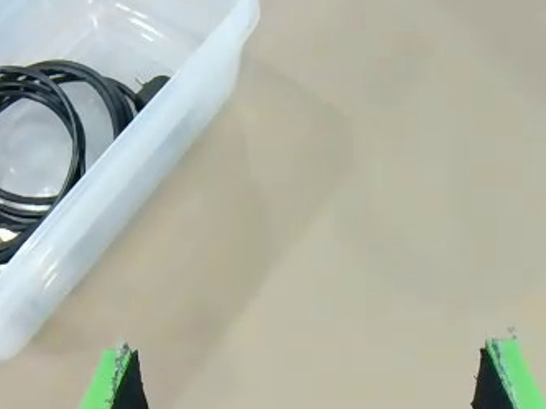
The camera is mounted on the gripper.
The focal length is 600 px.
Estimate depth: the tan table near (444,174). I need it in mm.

It's 454 millimetres away.

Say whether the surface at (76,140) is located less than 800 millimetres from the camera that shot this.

yes

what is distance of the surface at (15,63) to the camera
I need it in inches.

It's 18.5 inches away.

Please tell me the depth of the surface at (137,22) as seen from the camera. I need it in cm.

Roughly 49.5 centimetres from the viewpoint.

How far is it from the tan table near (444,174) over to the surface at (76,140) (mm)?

Around 280 millimetres.

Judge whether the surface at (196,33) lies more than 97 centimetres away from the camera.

no

